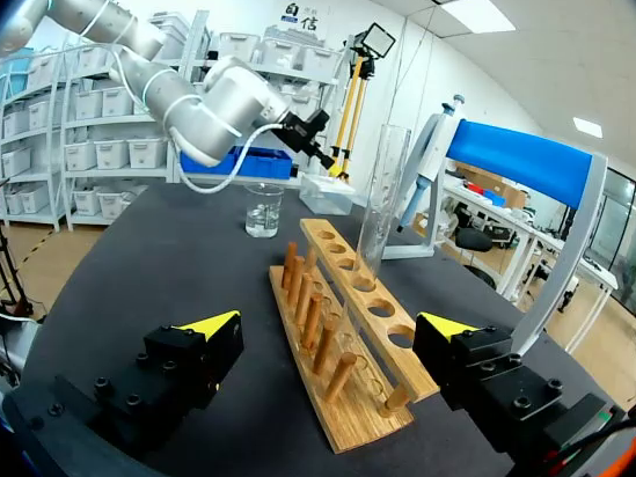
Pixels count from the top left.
Q: Compare the depth of the spot at pixel (220, 148) and the spot at pixel (356, 63); which is closer to the camera?
A: The spot at pixel (220, 148)
Q: I wonder if the spot at pixel (345, 114) is further away from the camera than the wooden rack at (343, 330).
A: Yes
Q: At what distance from the camera does the spot at pixel (329, 85) appear in mm?
A: Approx. 1734 mm
Q: The spot at pixel (523, 241) closer than the spot at pixel (265, 398)?
A: No
